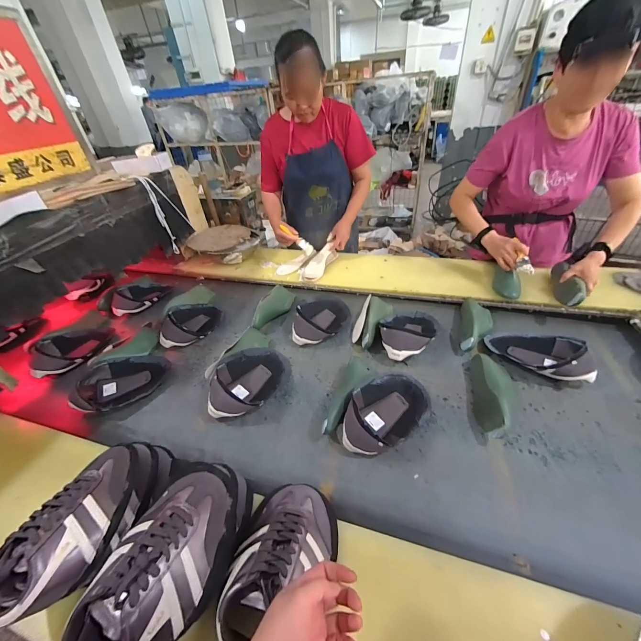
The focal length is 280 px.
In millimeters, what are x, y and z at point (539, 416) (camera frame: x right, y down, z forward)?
(541, 238, 702)

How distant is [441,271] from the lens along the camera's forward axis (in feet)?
3.738

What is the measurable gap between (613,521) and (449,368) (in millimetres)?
420

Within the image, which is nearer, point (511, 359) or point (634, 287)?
point (511, 359)

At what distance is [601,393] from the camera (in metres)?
0.745

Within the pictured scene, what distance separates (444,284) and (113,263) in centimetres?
118.9

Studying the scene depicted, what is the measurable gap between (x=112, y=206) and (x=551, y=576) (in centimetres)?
147.8

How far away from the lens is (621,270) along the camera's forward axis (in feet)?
3.436

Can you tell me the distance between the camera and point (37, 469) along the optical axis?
0.640 m

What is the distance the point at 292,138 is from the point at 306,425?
1.083 metres

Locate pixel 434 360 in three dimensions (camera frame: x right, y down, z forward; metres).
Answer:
(0.340, 0.119, 0.852)

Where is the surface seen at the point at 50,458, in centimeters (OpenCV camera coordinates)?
(-62.2, 31.9, 65.8)

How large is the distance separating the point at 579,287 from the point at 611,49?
587 mm

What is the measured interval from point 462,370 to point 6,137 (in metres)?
1.473

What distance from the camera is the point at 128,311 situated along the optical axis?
1098mm

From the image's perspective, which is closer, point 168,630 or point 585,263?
point 168,630

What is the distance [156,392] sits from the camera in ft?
2.739

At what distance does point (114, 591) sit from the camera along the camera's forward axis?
1.181 ft

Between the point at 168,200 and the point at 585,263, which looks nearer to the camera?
the point at 585,263

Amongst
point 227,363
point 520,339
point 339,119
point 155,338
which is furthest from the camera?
point 339,119

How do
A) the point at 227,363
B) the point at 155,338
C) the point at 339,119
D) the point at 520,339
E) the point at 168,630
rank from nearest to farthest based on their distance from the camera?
the point at 168,630
the point at 227,363
the point at 520,339
the point at 155,338
the point at 339,119

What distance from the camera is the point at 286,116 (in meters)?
1.134

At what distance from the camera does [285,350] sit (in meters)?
0.924
